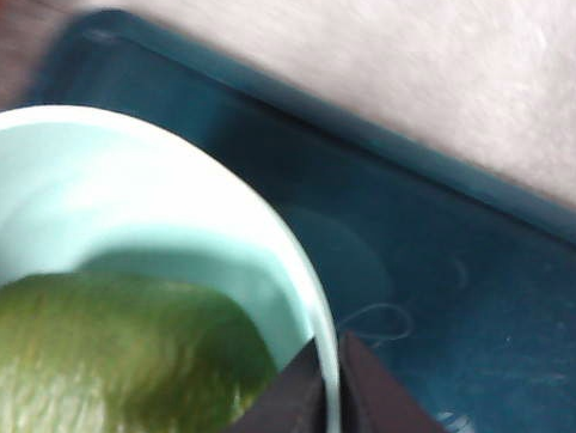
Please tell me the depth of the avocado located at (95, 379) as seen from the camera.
11.8 centimeters

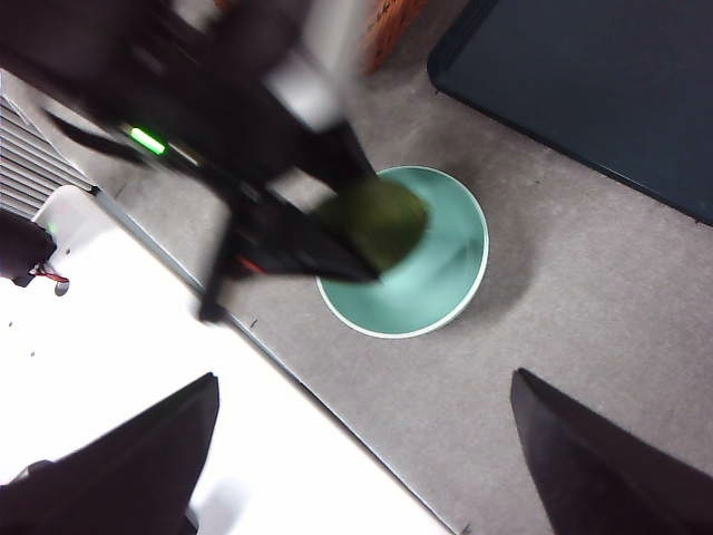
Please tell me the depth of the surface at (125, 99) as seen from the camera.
16.1 centimeters

